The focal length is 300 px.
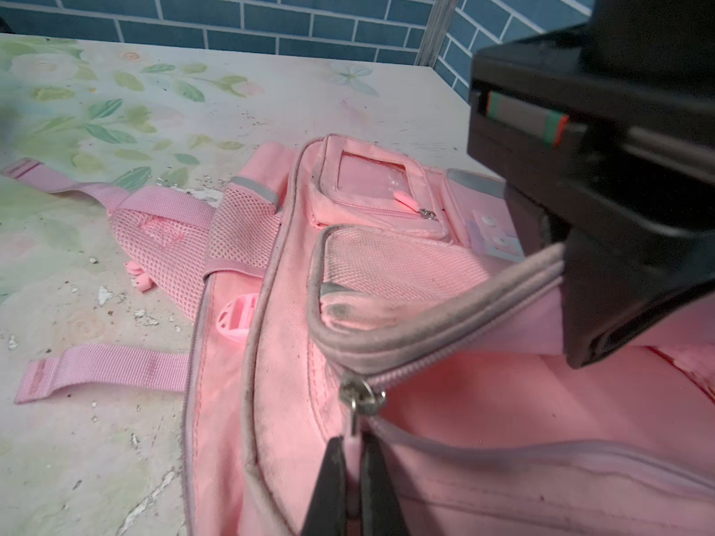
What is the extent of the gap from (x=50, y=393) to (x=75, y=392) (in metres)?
0.014

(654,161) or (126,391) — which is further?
(126,391)

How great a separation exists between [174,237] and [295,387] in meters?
0.159

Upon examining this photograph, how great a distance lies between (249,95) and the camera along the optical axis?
439 mm

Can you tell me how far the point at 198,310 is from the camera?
162mm

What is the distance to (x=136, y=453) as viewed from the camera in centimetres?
17.6

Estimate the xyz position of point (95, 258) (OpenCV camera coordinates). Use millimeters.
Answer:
(-214, -7, 241)

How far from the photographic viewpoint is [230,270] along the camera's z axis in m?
0.172

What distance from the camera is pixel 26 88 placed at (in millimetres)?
336

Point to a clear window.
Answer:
(370, 179)

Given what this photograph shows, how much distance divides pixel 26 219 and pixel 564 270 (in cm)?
37.3

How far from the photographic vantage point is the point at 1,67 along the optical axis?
1.138 feet

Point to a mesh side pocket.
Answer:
(242, 218)

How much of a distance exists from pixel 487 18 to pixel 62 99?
677 mm

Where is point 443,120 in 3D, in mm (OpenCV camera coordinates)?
(152, -241, 546)

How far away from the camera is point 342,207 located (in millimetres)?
220

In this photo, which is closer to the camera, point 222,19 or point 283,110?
point 283,110

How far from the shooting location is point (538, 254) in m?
0.089

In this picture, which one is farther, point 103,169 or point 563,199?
point 103,169
